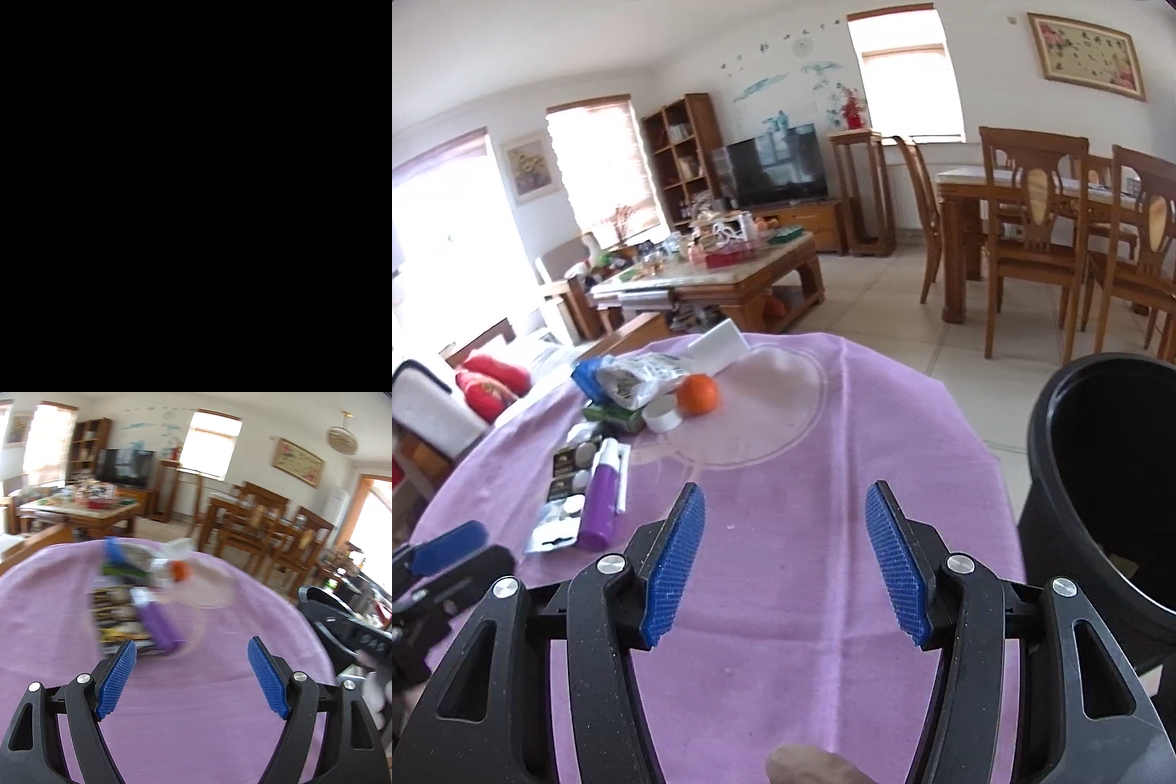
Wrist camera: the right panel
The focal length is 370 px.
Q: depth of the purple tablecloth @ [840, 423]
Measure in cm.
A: Estimated at 26.7 cm.
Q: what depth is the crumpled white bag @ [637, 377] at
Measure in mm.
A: 309 mm or so.
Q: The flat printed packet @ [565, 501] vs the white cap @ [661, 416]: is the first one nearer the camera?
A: yes
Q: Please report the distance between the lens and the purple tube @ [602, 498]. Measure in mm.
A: The camera is 233 mm from the purple tube @ [602, 498].
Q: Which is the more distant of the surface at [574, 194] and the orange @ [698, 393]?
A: The surface at [574, 194] sits farther back.
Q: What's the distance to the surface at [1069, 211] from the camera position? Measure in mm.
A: I'd say 1017 mm.
